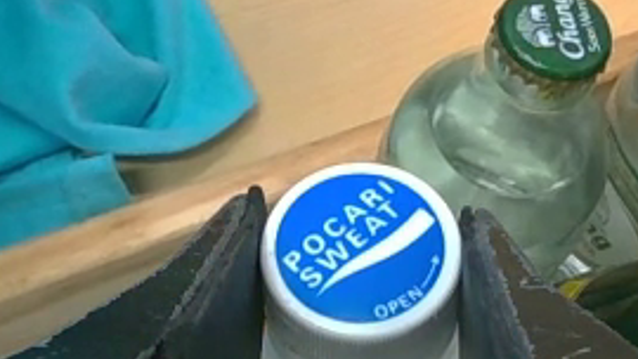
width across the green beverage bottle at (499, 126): 5 centimeters
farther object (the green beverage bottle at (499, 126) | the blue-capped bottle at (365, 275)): the green beverage bottle
